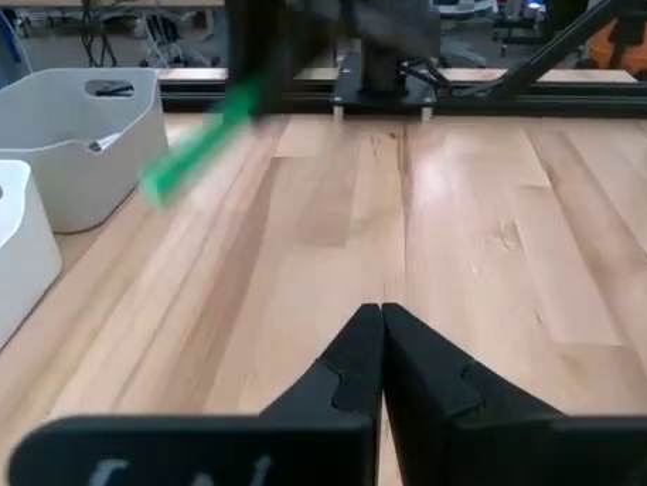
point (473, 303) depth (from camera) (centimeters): 30.8
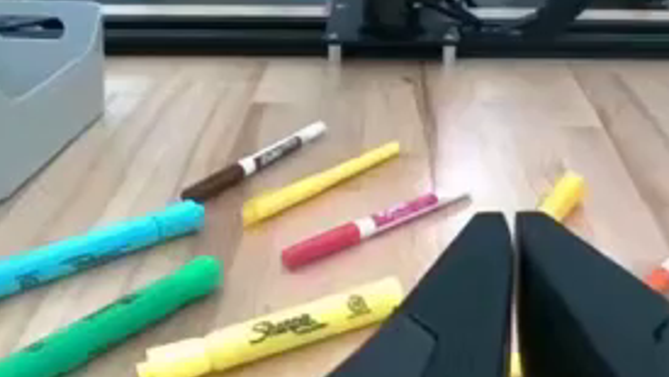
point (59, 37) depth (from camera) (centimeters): 65.5
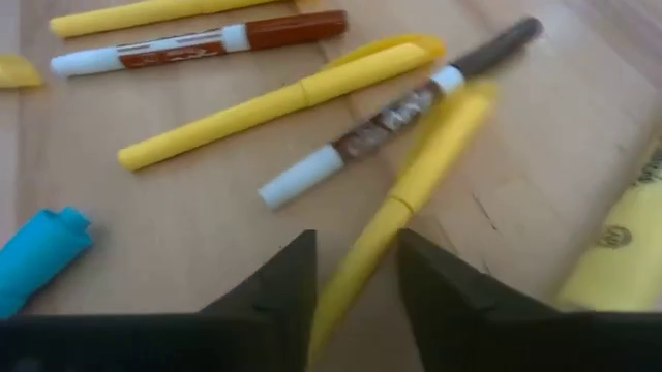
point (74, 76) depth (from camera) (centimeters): 13.9
